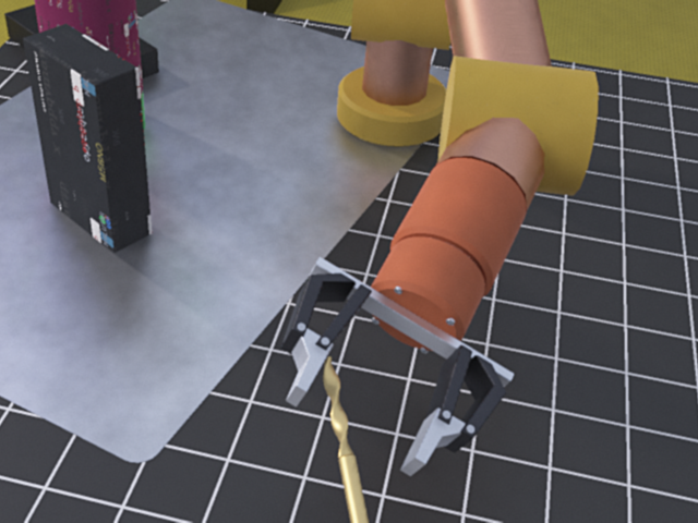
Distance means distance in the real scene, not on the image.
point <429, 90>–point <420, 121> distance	5.2 centimeters.
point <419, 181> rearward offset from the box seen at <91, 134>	17.9 centimeters.
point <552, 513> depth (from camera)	60.7 centimeters.
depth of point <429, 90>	93.7 centimeters.
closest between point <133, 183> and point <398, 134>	Point <133, 183>.
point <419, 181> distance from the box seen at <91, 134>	31.9 centimeters.
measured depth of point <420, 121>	90.1 centimeters.
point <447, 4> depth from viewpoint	68.0 centimeters.
